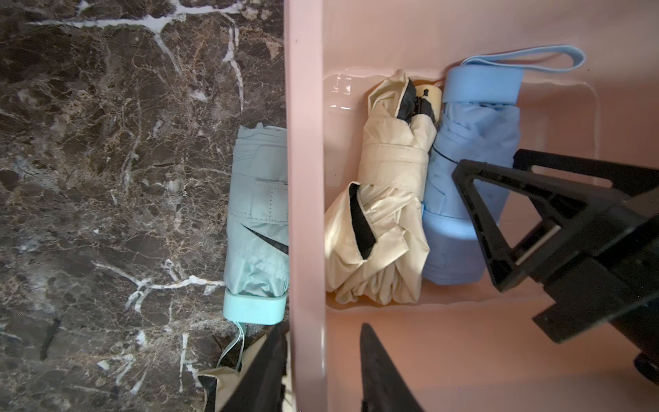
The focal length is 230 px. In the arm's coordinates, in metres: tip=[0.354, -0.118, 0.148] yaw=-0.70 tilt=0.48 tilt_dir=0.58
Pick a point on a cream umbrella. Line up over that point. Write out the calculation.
Cream umbrella: at (389, 199)
Going straight down, the gripper lands at: (322, 335)
Error right in the picture ~ 0.058 m
Error up in the picture ~ 0.053 m
Picture right, in the arm's axes = (cos(yaw), sin(yaw)) = (cos(-0.70), sin(-0.70)) = (0.765, -0.644)
Picture up, in the arm's axes = (-sin(yaw), cos(yaw)) = (0.644, 0.765)
Move = error right * picture right + error up * picture up = 0.058 * (0.765, -0.644) + 0.053 * (0.644, 0.765) = (0.079, 0.003) m
Target = tip + move = (0.354, -0.118) + (0.079, 0.003) = (0.433, -0.115) m
Length of the move = sqrt(0.079**2 + 0.003**2) = 0.079 m
Lined up to begin with (within 0.02 m)? 0.079 >= 0.02, so no
